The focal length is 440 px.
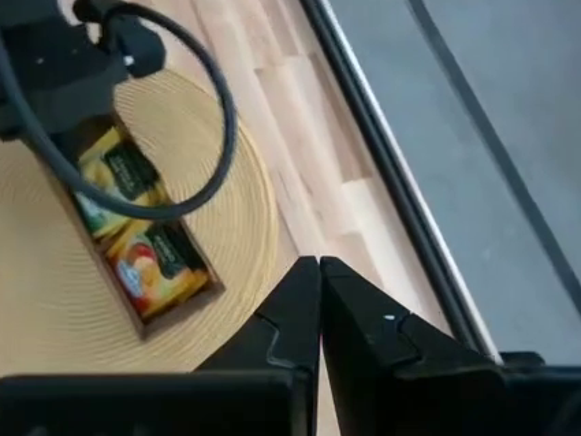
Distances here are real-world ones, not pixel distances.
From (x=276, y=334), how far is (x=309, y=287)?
0.020 meters

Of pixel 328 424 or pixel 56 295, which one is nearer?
pixel 56 295

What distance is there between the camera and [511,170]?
173.3 centimetres

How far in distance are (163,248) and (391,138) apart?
0.998ft

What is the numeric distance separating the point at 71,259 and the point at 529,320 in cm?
155.6

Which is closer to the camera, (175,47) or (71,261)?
(71,261)

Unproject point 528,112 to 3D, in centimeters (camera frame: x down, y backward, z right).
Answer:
(-44.5, -186.6, 100.4)

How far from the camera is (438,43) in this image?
6.070ft

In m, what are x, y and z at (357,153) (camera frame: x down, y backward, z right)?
(-0.075, -0.515, 0.077)

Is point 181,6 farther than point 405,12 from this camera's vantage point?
No

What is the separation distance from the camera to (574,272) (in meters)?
1.656

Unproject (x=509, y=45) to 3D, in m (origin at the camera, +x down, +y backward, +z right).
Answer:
(-0.775, -1.975, 0.984)

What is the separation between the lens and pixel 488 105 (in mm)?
1812

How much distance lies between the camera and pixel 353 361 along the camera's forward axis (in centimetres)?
7.6

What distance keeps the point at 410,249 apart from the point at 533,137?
1.635 m

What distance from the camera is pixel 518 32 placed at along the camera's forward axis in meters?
2.025

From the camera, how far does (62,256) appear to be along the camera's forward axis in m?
0.389

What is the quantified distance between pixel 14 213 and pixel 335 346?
39.5cm

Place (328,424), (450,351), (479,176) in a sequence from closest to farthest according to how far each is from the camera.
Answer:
(450,351), (328,424), (479,176)

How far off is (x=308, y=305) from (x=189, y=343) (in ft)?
1.126

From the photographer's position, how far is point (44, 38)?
245mm

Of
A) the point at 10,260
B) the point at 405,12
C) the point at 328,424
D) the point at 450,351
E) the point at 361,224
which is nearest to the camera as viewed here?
the point at 450,351

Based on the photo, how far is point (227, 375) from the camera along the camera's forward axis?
0.036m
